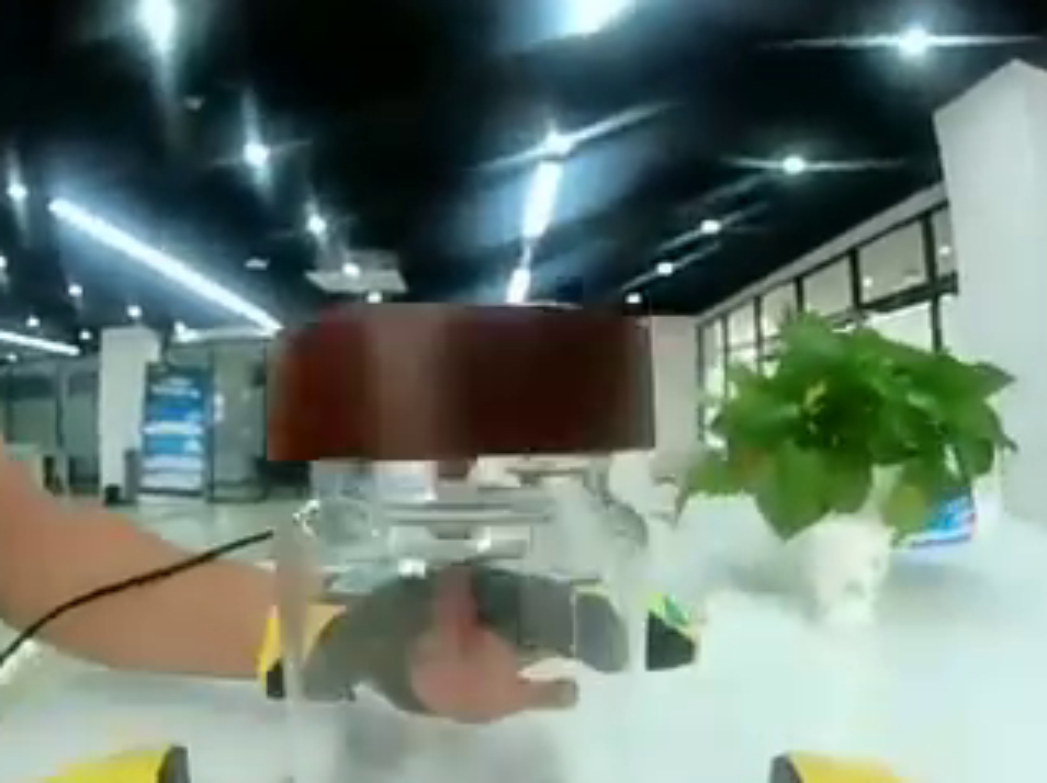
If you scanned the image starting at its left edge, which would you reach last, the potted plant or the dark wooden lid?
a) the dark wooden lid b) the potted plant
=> b
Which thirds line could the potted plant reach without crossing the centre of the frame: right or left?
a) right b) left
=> a
